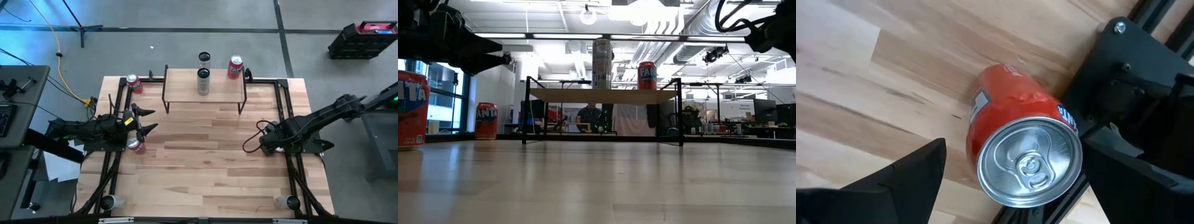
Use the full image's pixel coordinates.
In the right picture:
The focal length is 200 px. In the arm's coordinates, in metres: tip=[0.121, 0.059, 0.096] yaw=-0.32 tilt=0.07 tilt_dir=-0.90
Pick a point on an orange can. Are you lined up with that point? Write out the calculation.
Orange can: at (1022, 146)
Spot straight below the gripper: (1018, 146)
Error right in the picture ≈ 0.001 m
Error up in the picture ≈ 0.003 m
Picture right, in the arm's axes = (cos(yaw), sin(yaw)) = (cos(-0.32), sin(-0.32)) = (0.949, -0.315)
Picture up, in the arm's axes = (-sin(yaw), cos(yaw)) = (0.315, 0.949)
Move = error right × picture right + error up × picture up = 0.001 × (0.949, -0.315) + 0.003 × (0.315, 0.949) = (0.002, 0.003) m
Goal = tip + move = (0.121, 0.059) + (0.002, 0.003) = (0.123, 0.062) m
Length of the move = √(0.002² + 0.003²) = 0.004 m
Lined up (within 0.02 m)? 0.004 < 0.02, so yes
